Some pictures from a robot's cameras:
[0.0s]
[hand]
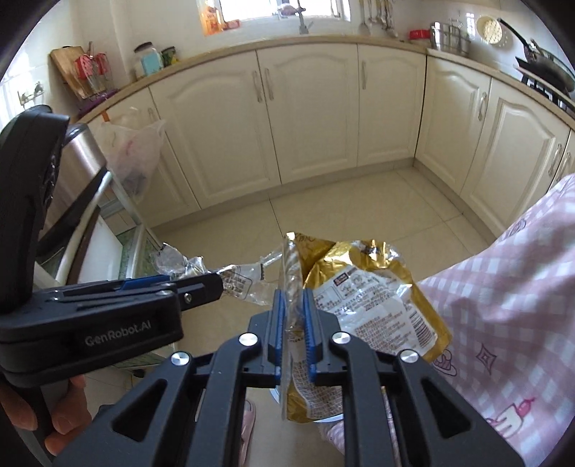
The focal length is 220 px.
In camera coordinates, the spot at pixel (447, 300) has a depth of 17.5 centimeters.
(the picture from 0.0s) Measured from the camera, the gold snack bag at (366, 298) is 12.2 centimeters away.
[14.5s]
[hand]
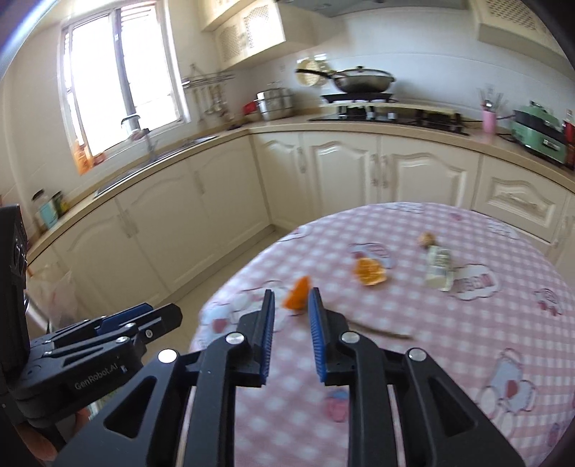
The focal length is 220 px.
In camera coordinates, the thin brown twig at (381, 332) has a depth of 19.6 centimeters.
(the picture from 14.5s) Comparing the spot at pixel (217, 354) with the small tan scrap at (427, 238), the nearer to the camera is the spot at pixel (217, 354).
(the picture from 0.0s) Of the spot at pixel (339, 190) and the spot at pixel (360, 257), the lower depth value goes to the spot at pixel (360, 257).
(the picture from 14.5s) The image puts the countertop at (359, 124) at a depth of 76.5 centimeters.
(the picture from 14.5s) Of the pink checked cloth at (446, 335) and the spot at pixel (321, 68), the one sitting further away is the spot at pixel (321, 68).
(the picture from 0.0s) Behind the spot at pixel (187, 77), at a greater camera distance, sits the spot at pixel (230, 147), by 28.7 centimeters.
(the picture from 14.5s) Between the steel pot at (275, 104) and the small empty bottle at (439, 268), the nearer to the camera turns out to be the small empty bottle.
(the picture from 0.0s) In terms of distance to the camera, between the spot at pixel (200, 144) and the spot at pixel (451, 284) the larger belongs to the spot at pixel (200, 144).
